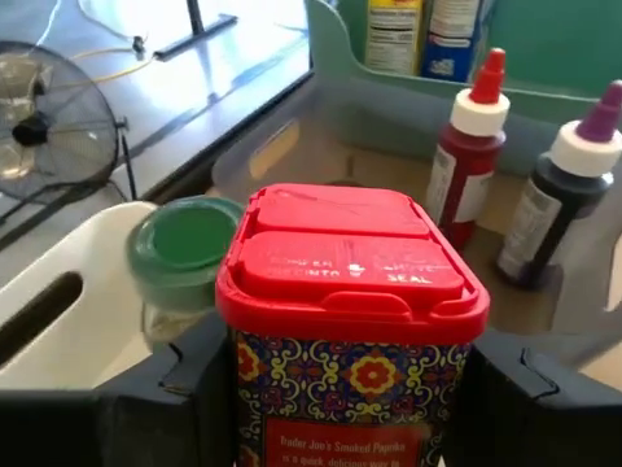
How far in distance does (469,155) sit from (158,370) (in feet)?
0.70

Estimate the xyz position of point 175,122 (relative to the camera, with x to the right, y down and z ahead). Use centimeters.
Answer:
(-67.4, -54.9, 205.2)

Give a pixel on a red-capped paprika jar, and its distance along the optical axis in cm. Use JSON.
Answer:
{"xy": [346, 309], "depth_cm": 6.7}

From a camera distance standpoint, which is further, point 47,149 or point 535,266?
point 47,149

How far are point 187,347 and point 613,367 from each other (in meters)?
0.24

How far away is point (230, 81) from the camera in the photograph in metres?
2.38

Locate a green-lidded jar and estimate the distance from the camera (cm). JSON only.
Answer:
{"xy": [180, 253], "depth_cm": 13.2}

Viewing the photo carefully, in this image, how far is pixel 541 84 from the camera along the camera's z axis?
0.43 m

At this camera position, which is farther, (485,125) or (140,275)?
(485,125)

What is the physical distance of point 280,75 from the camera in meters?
2.41

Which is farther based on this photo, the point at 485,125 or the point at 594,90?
the point at 594,90

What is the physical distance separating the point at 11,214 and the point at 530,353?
1.88 metres

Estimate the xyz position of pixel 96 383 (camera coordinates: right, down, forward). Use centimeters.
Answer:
(-11.0, 7.7, 20.8)

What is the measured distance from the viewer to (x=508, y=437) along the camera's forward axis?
64mm

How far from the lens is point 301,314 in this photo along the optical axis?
0.217 ft

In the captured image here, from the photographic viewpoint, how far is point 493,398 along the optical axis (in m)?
0.07

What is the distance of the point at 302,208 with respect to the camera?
0.315 ft

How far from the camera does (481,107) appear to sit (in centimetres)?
22.1

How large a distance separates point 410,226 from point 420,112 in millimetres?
202
